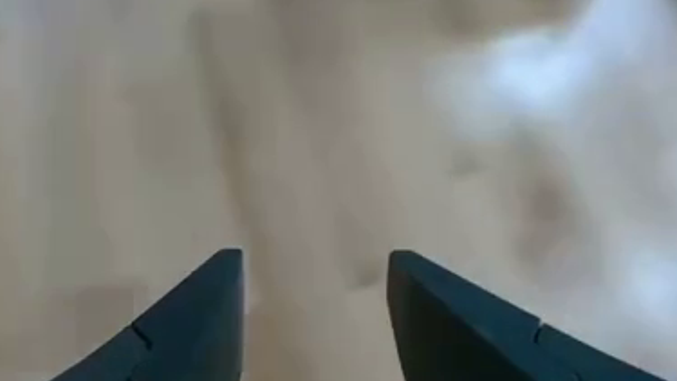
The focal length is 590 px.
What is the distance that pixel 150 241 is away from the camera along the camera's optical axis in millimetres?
229

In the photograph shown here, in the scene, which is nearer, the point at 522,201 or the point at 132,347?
the point at 132,347

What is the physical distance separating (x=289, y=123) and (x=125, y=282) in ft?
0.356

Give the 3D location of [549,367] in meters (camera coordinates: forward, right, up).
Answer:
(0.067, 0.023, -0.019)

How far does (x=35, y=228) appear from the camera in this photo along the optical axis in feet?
0.702

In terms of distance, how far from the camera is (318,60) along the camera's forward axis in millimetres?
305

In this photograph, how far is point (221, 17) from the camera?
295 mm

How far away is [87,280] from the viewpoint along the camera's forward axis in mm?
213

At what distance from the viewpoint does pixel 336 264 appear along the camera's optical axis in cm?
25.6

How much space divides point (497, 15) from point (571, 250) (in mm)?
155

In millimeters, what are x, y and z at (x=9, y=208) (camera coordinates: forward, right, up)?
(213, -126, -7)

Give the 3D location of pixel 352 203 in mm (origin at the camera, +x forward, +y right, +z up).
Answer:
(273, 6, -6)

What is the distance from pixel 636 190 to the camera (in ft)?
1.142

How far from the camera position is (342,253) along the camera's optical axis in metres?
0.259

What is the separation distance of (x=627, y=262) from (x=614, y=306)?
1.15 inches

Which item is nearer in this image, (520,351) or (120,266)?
(520,351)

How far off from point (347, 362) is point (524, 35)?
24.2 cm

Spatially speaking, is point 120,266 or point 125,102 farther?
point 125,102

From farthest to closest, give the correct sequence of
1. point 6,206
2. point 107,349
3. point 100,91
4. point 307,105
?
1. point 307,105
2. point 100,91
3. point 6,206
4. point 107,349

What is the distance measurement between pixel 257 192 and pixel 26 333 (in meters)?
0.107

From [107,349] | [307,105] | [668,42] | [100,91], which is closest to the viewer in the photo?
[107,349]

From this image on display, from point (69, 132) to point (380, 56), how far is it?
0.168 meters

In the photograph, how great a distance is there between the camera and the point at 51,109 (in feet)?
0.780
